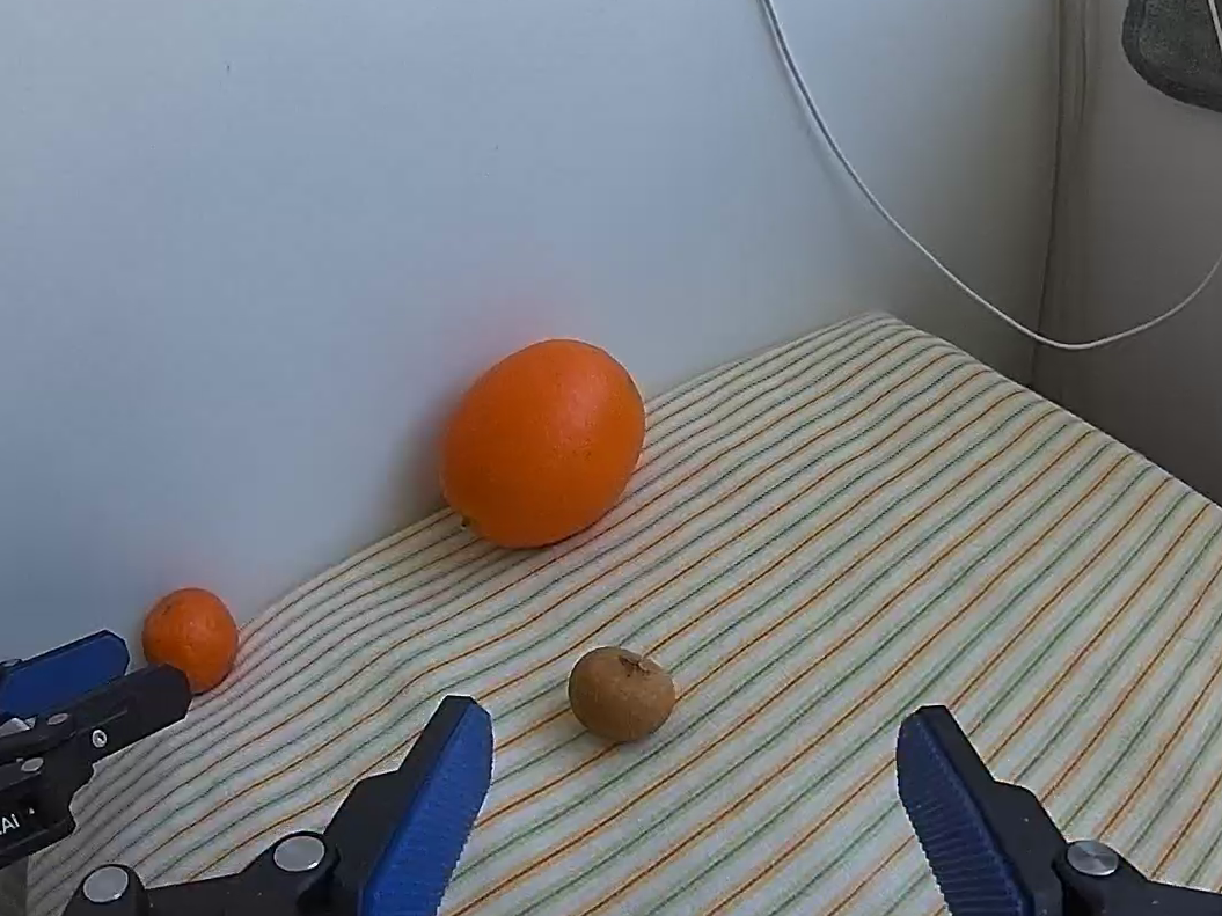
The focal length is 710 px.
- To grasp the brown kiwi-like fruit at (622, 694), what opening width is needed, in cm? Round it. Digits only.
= 3
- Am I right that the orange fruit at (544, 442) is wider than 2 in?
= yes
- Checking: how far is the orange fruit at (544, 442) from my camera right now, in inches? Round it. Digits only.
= 9
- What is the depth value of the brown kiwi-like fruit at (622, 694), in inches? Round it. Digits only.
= 7
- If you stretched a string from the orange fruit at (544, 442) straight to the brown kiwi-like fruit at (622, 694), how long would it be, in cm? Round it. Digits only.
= 8
